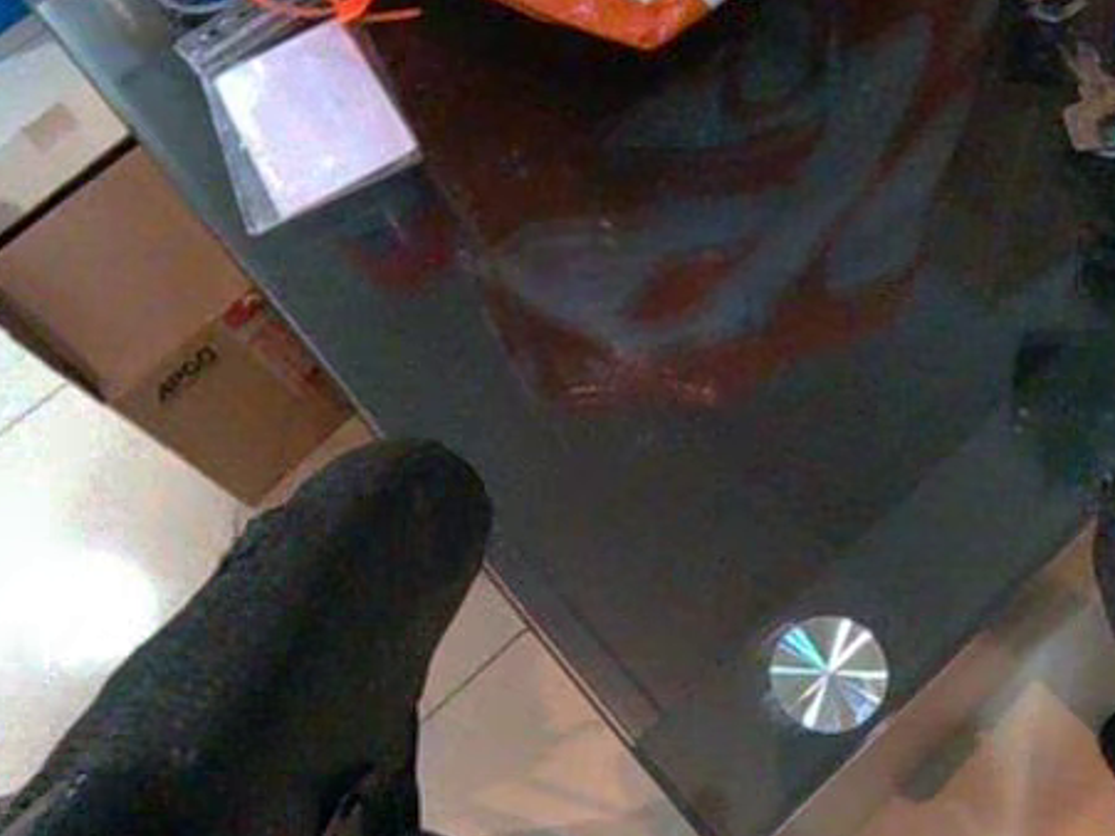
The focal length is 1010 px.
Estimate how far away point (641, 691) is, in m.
0.251
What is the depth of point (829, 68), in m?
0.318
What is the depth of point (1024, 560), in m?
0.251
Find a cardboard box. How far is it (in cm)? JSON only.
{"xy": [169, 354], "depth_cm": 72.9}
